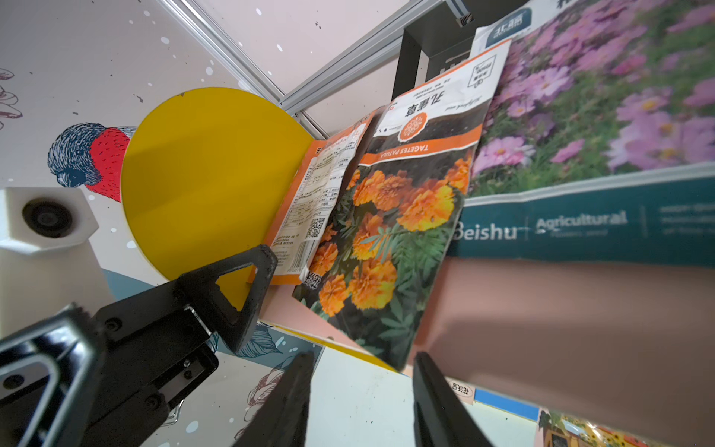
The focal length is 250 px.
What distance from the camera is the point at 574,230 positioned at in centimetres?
8.5

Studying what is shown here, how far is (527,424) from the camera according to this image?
0.359 meters

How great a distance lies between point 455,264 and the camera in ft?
0.361

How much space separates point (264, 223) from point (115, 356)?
14.0 centimetres

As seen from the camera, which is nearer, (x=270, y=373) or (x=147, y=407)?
(x=147, y=407)

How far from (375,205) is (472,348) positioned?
0.299ft

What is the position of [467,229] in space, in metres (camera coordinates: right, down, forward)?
(0.048, 0.003, 0.111)

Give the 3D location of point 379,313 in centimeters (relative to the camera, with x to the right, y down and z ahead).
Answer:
(1.0, 4.0, 11.7)

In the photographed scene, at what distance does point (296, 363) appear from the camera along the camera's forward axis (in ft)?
0.283

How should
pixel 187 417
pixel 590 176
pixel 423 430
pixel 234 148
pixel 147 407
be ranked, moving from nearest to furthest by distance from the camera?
1. pixel 423 430
2. pixel 590 176
3. pixel 147 407
4. pixel 234 148
5. pixel 187 417

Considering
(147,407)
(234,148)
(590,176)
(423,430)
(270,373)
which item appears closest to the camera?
(423,430)

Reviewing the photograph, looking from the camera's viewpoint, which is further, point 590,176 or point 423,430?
point 590,176

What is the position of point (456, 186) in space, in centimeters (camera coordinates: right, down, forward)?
(4.8, -1.6, 12.2)

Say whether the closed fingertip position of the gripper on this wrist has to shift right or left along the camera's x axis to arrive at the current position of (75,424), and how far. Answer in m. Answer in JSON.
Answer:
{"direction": "left", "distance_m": 0.084}

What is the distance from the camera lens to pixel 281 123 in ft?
0.922

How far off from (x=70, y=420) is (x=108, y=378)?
0.250 feet

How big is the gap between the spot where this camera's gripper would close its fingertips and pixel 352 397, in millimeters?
569

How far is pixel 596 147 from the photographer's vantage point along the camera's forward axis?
0.088m

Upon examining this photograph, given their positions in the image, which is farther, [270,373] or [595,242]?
[270,373]

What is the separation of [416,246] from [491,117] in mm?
74

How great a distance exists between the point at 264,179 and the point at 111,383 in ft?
0.586

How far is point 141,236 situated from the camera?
0.184m

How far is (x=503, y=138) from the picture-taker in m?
0.118

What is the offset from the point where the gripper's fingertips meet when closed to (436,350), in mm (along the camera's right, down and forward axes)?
(30, -3, 5)

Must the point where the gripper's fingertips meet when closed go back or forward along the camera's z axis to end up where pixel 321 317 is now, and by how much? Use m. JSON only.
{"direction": "forward", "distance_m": 0.050}

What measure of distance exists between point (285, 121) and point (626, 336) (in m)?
0.299

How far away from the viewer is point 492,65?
0.147m
